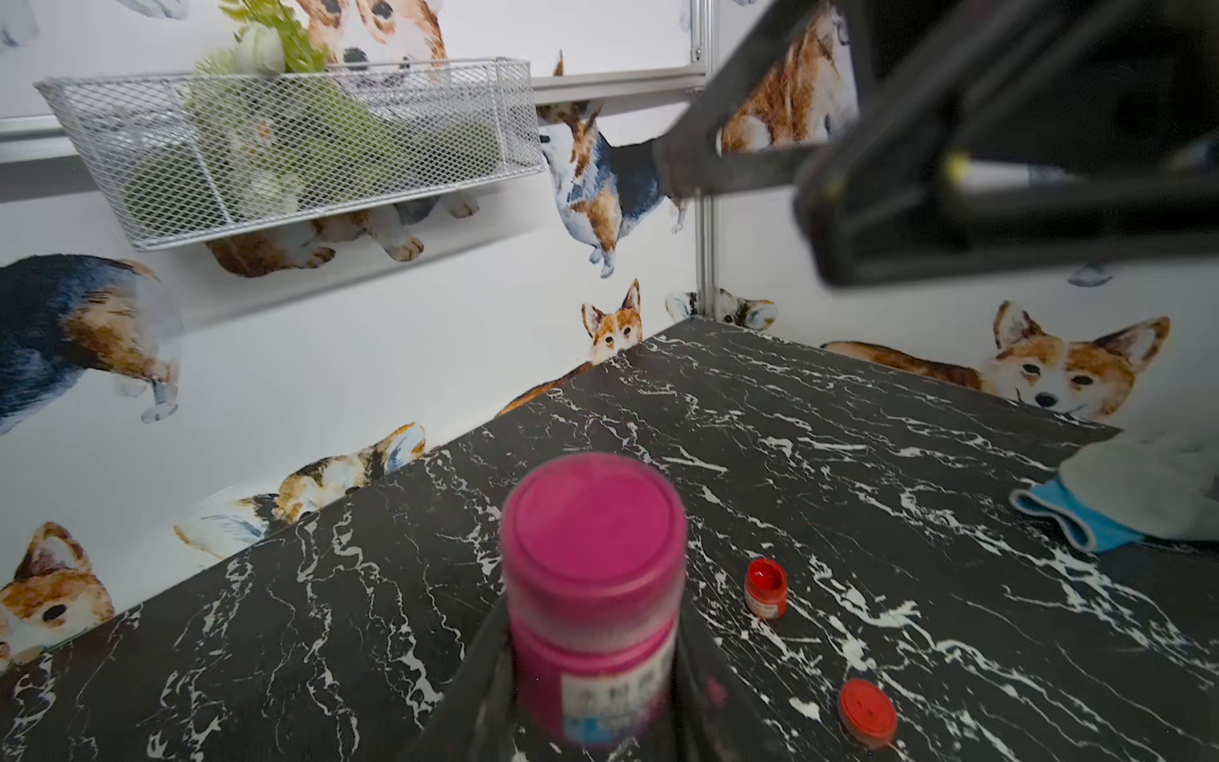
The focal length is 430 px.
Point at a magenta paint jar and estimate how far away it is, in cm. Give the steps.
Pixel: (594, 514)
Endpoints: (507, 599), (680, 599)
Apparent size = 680 - 507 = 173 px
Real size: about 2.8 cm
Depth = focal length * real size / apparent size = 430 * 2.8 / 173 = 7.0 cm
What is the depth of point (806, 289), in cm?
78.2
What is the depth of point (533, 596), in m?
0.066
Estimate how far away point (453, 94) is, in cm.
47.7
